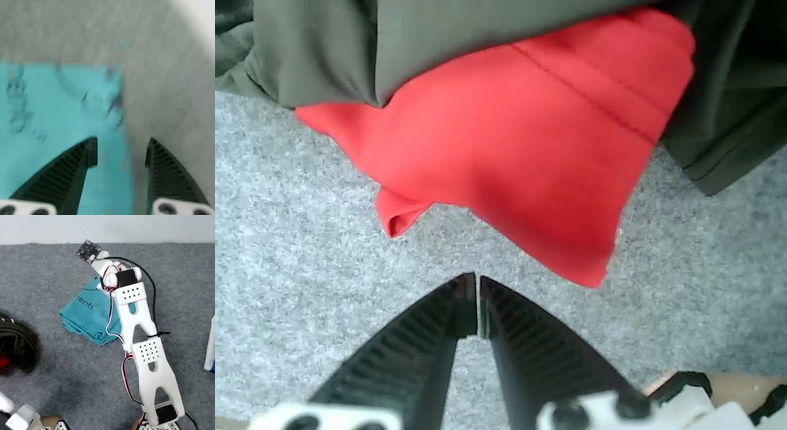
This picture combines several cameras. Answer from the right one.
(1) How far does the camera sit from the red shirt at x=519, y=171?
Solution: 4.3 in
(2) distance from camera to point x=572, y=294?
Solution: 8.1 in
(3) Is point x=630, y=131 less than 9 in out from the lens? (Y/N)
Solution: Y
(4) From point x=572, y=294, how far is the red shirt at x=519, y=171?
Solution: 4.5 in
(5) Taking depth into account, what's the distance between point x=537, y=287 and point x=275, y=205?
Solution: 5.4 in
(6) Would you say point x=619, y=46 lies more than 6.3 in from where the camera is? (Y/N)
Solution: N
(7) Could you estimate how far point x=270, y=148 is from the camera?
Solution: 7.5 in
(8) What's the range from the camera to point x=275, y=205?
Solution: 7.8 in
